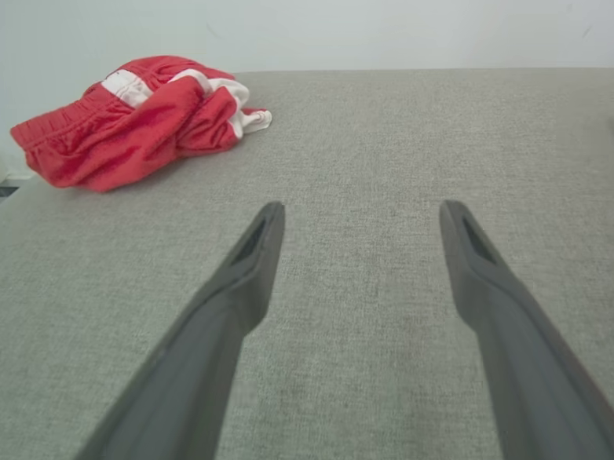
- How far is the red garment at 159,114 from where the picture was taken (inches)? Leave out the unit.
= 10
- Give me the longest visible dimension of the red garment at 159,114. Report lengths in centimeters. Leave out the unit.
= 16
